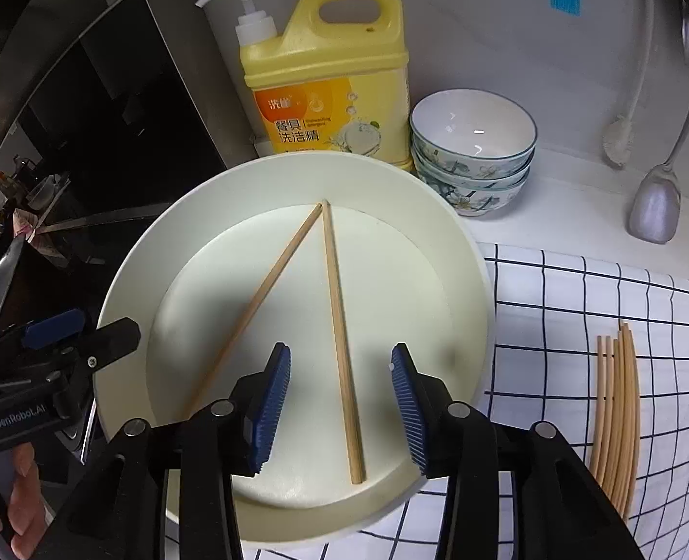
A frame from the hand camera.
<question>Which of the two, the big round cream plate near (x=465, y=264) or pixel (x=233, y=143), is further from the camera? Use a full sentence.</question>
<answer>Ranking the big round cream plate near (x=465, y=264) and pixel (x=233, y=143) by depth, the farther comes out as pixel (x=233, y=143).</answer>
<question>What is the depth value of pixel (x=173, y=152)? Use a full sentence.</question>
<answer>The range from the camera to pixel (x=173, y=152) is 28.8 cm.</answer>
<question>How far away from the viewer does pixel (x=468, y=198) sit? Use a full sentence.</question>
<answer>Pixel (x=468, y=198) sits 23.6 cm from the camera.</answer>
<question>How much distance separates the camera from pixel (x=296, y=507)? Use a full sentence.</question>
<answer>The distance between the lens and pixel (x=296, y=507) is 14.8 cm.</answer>
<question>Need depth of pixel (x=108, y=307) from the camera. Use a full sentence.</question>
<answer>Judging by eye, pixel (x=108, y=307) is 19.3 cm from the camera.</answer>
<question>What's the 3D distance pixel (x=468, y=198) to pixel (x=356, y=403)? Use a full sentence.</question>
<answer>Measured in 3D, the distance from pixel (x=468, y=198) to pixel (x=356, y=403) is 18.8 cm.</answer>
